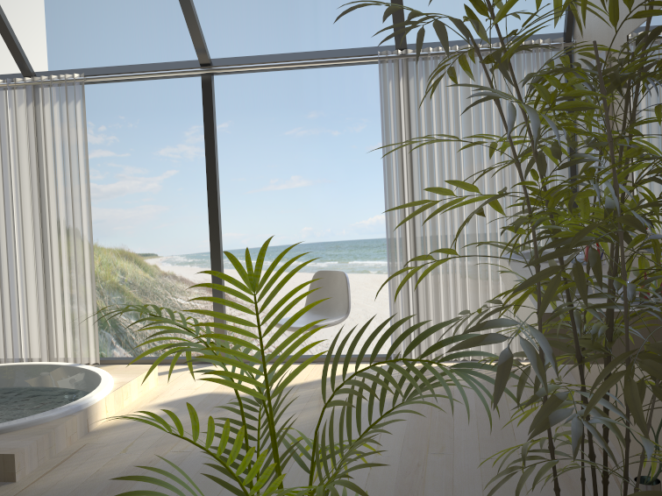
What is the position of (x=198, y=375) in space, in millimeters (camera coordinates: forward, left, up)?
(5249, 886, -850)

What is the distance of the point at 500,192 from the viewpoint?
1.69 metres

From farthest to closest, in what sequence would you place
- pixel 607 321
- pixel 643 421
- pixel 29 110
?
1. pixel 29 110
2. pixel 607 321
3. pixel 643 421

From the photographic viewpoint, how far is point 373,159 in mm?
15523

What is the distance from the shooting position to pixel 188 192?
1537 cm

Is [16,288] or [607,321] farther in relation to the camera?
[16,288]

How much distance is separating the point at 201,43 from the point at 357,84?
412 inches

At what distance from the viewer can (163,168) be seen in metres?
15.2

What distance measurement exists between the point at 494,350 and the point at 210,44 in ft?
38.2

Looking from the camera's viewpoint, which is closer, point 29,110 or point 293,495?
point 293,495

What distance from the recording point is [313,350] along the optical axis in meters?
15.9

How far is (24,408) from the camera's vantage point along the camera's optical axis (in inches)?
180

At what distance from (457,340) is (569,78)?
563 mm

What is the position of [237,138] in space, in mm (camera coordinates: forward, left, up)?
(15482, 1884, 2193)

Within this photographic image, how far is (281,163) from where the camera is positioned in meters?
15.6

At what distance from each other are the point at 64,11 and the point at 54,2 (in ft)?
0.76

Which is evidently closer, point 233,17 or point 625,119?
point 625,119

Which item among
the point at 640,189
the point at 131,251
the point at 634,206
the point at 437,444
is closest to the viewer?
the point at 634,206

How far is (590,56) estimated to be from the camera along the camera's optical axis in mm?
1678

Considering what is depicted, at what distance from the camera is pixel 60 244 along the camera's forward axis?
5.54m

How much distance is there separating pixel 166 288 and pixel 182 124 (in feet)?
10.7

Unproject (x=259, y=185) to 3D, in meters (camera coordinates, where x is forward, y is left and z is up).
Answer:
(15.61, 1.45, 1.27)

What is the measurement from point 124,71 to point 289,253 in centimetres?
1040
